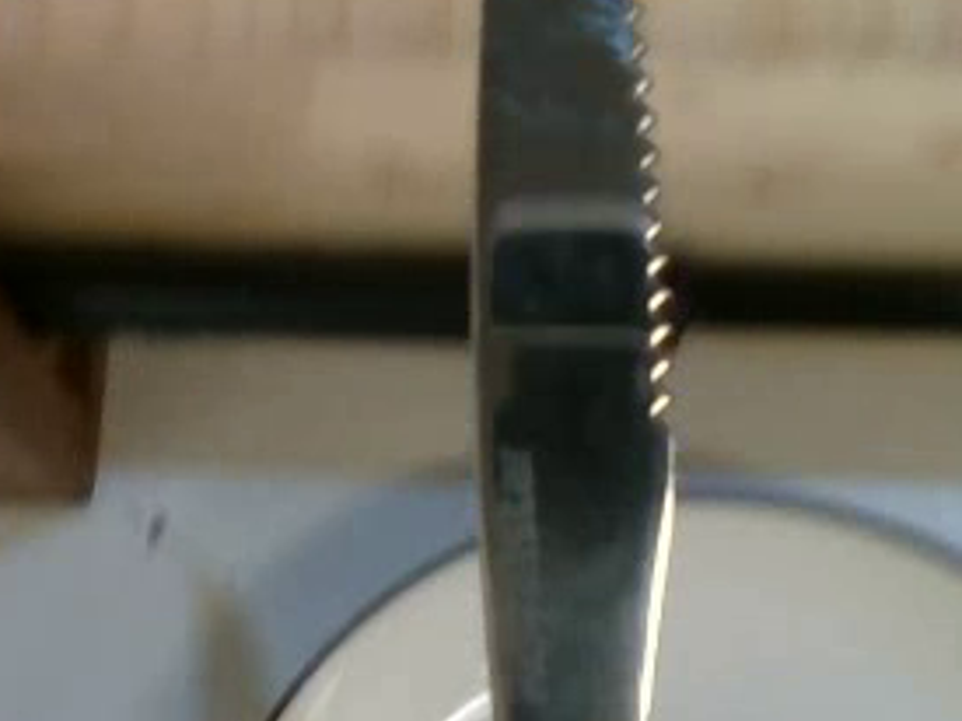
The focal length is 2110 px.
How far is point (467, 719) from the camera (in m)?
0.397
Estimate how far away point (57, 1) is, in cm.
42.6
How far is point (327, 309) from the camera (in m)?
0.360
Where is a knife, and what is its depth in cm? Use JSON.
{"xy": [571, 302], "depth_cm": 15.7}
